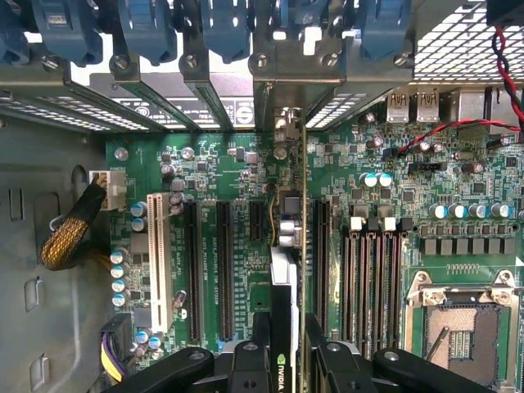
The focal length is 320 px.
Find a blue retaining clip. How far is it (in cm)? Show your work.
Position in the image: (225, 29)
Edges: (203, 33), (249, 28)
Apparent size = √((249 − 203)² + (33 − 28)²) = 46 px
Physical size ≈ 1.2 cm
Depth = focal length × physical size / apparent size = 320 × 1.2 / 46 = 8.3 cm
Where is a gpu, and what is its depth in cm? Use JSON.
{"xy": [288, 270], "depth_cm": 14.1}
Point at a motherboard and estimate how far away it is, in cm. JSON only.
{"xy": [237, 176], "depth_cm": 20.6}
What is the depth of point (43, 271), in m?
0.16
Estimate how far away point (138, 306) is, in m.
0.21
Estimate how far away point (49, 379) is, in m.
0.16
